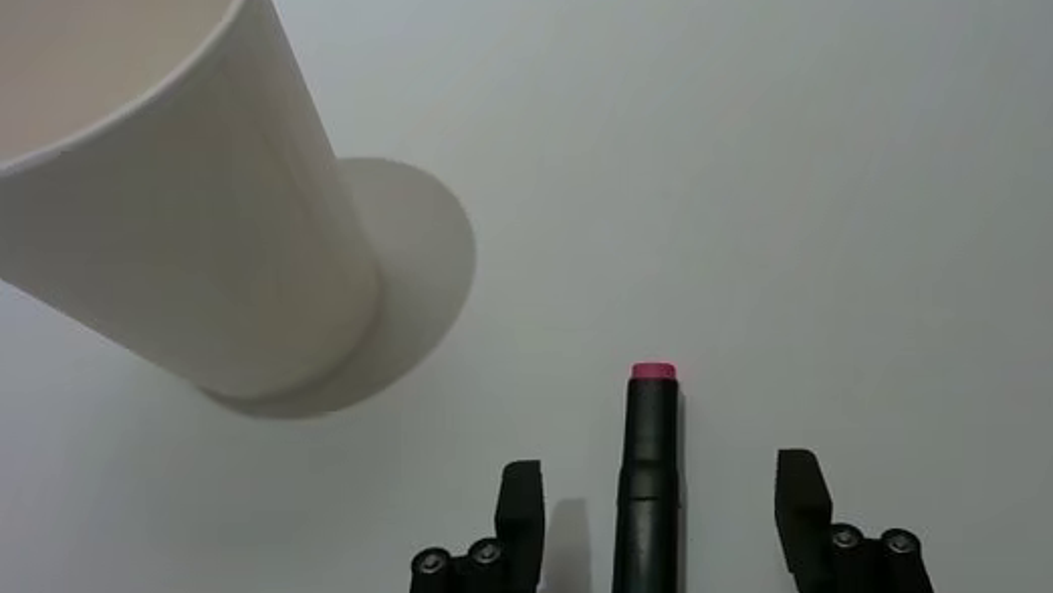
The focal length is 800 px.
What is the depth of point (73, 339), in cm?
24.5
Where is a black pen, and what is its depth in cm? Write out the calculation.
Location: (646, 464)
Edge pixels: (618, 508), (681, 511)
Span in pixels = sqrt((681 - 618)^2 + (511 - 508)^2) = 63 px
Real span: about 1.5 cm
Distance = focal length * real span / span in pixels = 800 * 1.5 / 63 = 19.0 cm
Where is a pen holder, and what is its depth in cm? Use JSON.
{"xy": [164, 154], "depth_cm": 14.1}
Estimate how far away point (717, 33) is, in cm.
29.9
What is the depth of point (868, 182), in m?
0.261
